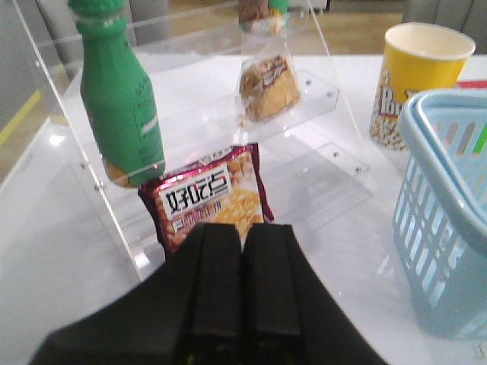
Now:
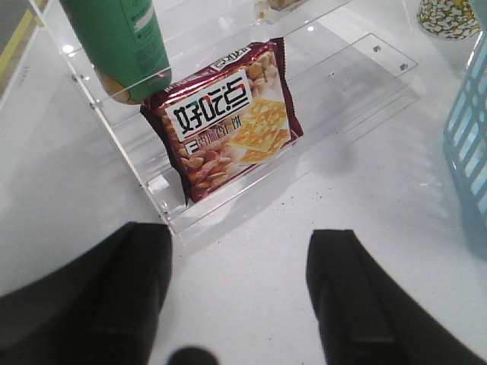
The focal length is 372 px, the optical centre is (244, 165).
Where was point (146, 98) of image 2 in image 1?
[143, 183]
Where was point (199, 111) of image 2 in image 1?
[187, 195]
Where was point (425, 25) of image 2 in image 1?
[375, 139]
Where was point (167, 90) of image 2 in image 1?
[161, 177]
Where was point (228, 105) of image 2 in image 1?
[211, 192]
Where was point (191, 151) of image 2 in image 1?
[177, 229]
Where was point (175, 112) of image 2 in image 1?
[167, 195]
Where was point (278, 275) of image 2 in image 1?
hidden
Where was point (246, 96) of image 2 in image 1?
[226, 185]
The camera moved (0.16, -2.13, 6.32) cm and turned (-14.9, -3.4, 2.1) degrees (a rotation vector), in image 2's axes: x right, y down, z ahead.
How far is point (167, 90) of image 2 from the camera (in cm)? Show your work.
In image 1: (161, 177)
Lens distortion: small
Corrected for the turn = (161, 177) rotated by (14.9, 3.4, -2.1) degrees = (181, 82)
Parallax in x = 181 − 167 = 14 px
Pixels from centre = 181 − 244 = -63 px
Depth = (focal length × move right − pixels from centre × move ahead) ÷ parallax = (372 × 0.16 − (-63) × 6.32) ÷ 14 = (59.52 − (-398.16)) ÷ 14 = 457.68 ÷ 14 = 32.7 cm
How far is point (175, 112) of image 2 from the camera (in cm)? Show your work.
In image 1: (167, 195)
Lens distortion: small
Corrected for the turn = (167, 195) rotated by (14.9, 3.4, -2.1) degrees = (188, 100)
Parallax in x = 188 − 175 = 13 px
Pixels from centre = 188 − 244 = -56 px
Depth = (focal length × move right − pixels from centre × move ahead) ÷ parallax = (372 × 0.16 − (-56) × 6.32) ÷ 13 = (59.52 − (-353.92)) ÷ 13 = 413.44 ÷ 13 = 31.8 cm
